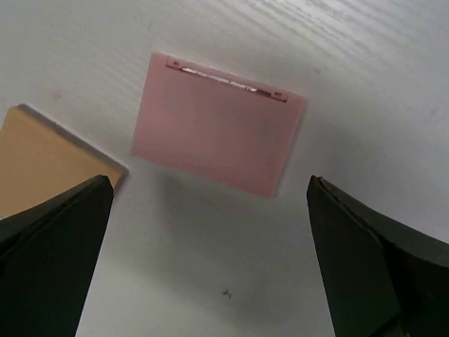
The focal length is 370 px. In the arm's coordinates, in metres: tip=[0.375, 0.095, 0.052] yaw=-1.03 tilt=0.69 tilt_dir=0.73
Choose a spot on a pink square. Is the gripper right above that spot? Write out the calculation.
Pink square: at (217, 123)
Spot straight below the gripper: (221, 164)
Gap right in the picture ~ -0.001 m
Gap up in the picture ~ 0.019 m
Picture right, in the arm's axes = (cos(yaw), sin(yaw)) = (cos(-1.03), sin(-1.03)) = (0.515, -0.857)
Picture up, in the arm's axes = (-sin(yaw), cos(yaw)) = (0.857, 0.515)
Move = gap right * picture right + gap up * picture up = -0.001 * (0.515, -0.857) + 0.019 * (0.857, 0.515) = (0.016, 0.011) m
Target = tip + move = (0.375, 0.095) + (0.016, 0.011) = (0.391, 0.106) m
Distance to move = sqrt(0.016**2 + 0.011**2) = 0.019 m
Lined up (within 0.02 m)? 0.019 < 0.02, so yes
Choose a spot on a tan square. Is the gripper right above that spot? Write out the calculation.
Tan square: at (40, 162)
Spot straight below the gripper: (221, 164)
Gap right in the picture ~ -0.095 m
Gap up in the picture ~ -0.003 m
Picture right, in the arm's axes = (cos(yaw), sin(yaw)) = (cos(-1.03), sin(-1.03)) = (0.515, -0.857)
Picture up, in the arm's axes = (-sin(yaw), cos(yaw)) = (0.857, 0.515)
Move = gap right * picture right + gap up * picture up = -0.095 * (0.515, -0.857) + (-0.003) * (0.857, 0.515) = (-0.051, 0.080) m
Target = tip + move = (0.375, 0.095) + (-0.051, 0.080) = (0.324, 0.175) m
Distance to move = sqrt((-0.051)**2 + 0.080**2) = 0.095 m
Lined up (within 0.02 m)? 0.095 >= 0.02, so no
